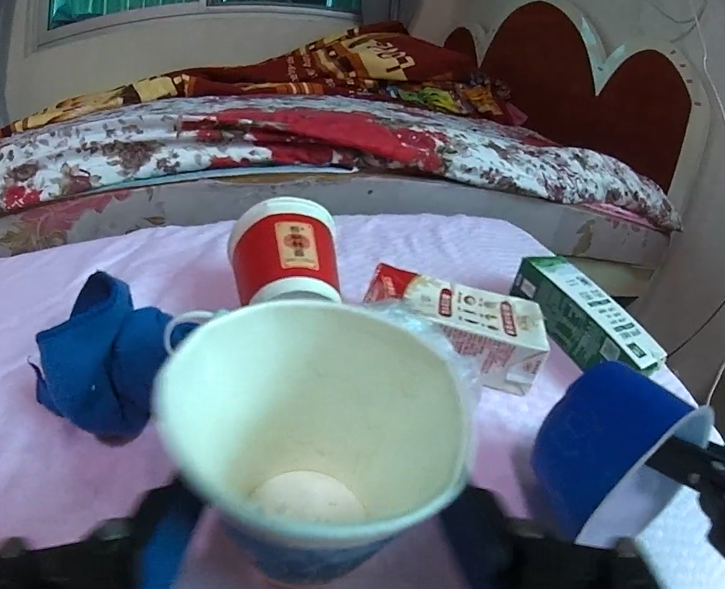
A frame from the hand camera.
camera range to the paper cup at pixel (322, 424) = 12.0 centimetres
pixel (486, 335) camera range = 19.4 centimetres
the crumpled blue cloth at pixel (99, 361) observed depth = 12.7 centimetres
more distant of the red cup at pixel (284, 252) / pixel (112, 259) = pixel (112, 259)
